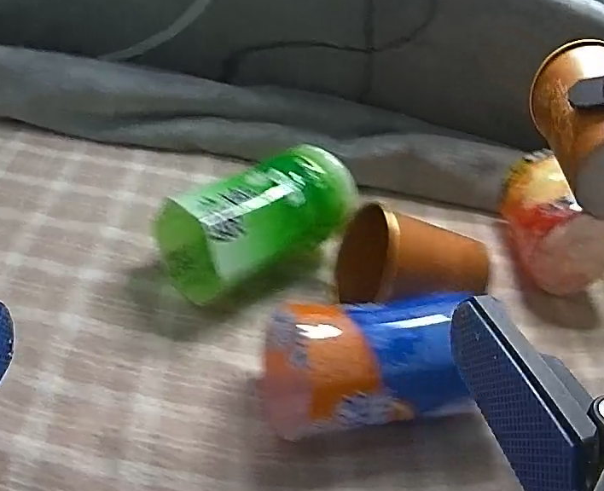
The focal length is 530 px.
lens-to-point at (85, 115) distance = 36.0cm
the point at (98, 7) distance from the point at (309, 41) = 17.2cm
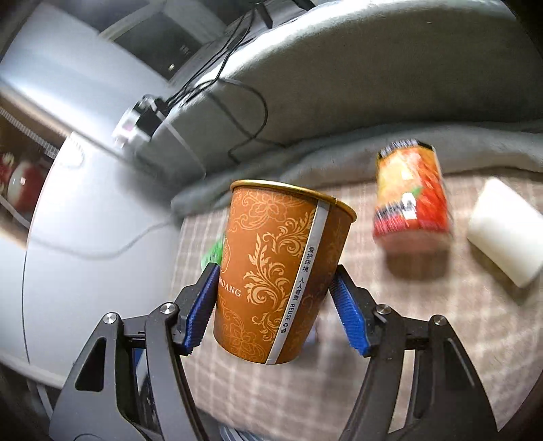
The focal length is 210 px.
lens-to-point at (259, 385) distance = 22.0cm
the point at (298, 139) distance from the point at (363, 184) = 10.0cm
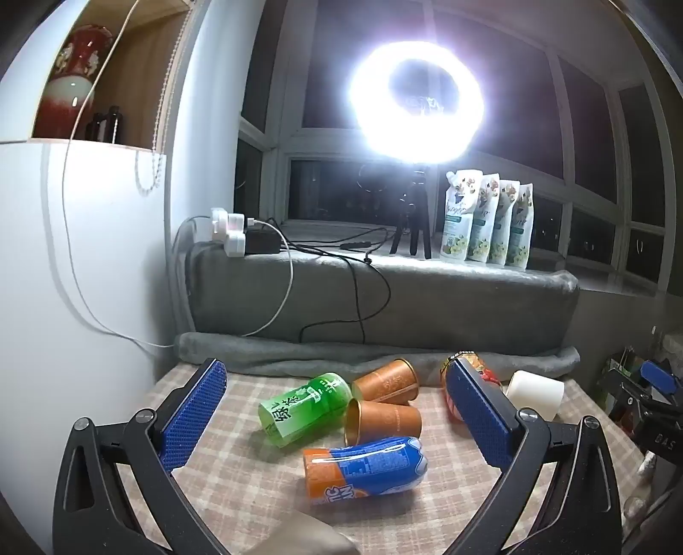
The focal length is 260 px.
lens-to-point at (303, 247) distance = 45.5cm
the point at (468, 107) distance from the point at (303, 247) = 44.9cm
